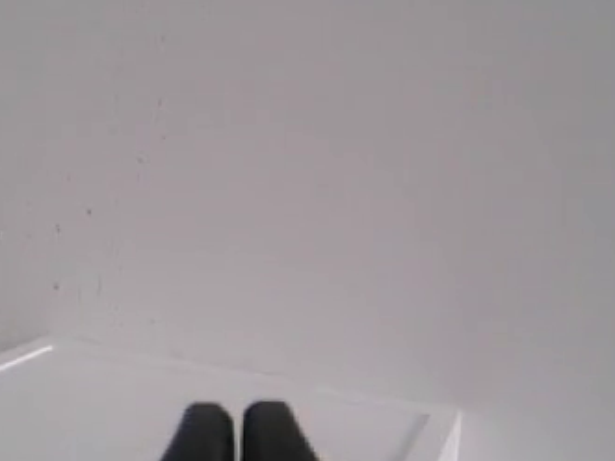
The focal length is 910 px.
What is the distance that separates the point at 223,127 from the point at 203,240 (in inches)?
3.51

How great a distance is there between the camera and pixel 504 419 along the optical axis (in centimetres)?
65.2

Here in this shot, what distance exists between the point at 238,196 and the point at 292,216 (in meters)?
0.045

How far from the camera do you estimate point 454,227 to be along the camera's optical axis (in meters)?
0.637

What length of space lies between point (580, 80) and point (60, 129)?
390 mm

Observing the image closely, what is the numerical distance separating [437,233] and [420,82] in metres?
0.104

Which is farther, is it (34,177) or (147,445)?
(34,177)

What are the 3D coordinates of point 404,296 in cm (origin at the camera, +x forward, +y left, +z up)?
(65.7, -6.8, -4.7)

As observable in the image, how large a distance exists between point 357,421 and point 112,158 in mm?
275

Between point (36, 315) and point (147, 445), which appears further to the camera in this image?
point (36, 315)

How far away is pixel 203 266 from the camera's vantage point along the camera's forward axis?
70.2 centimetres

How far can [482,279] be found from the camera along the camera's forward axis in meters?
0.637

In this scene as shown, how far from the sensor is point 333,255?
2.189 feet

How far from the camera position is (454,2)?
610 mm

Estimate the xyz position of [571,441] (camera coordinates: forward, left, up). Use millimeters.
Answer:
(640, -179, -143)

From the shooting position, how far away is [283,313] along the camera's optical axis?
688 mm

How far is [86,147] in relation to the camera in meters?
0.715

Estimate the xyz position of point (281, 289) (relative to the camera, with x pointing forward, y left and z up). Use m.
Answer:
(0.684, 0.020, -0.044)

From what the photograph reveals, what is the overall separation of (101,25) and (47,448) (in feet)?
1.064

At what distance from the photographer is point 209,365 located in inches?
28.11
